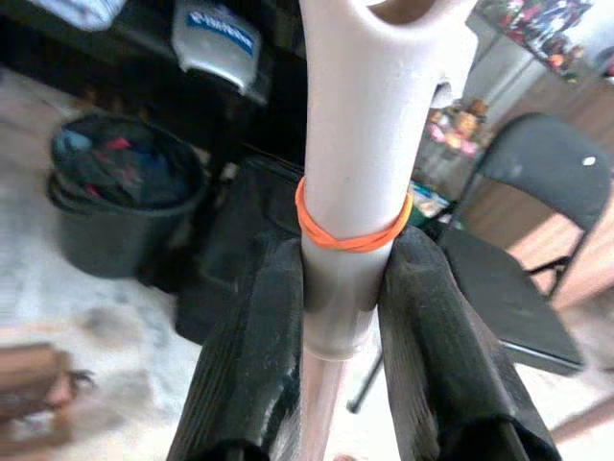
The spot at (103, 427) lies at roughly 28.7in from the camera.
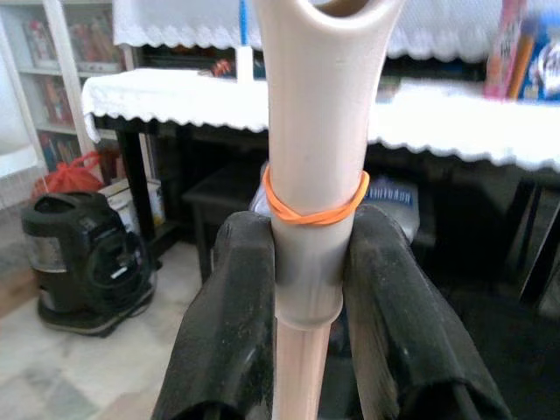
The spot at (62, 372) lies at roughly 39.6in from the camera.
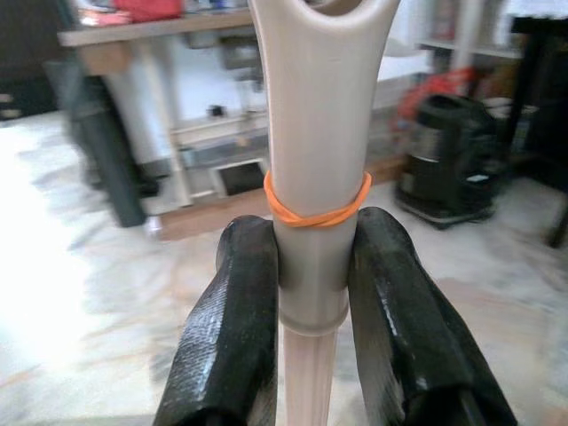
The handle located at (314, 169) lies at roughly 2.8in from the camera.
